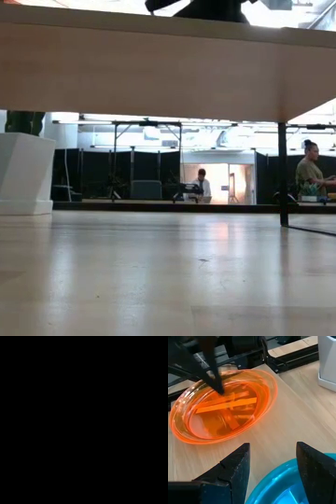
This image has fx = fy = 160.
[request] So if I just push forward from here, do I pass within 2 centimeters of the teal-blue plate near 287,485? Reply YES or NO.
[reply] NO
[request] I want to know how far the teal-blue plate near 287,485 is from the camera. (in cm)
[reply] 14.4 centimeters
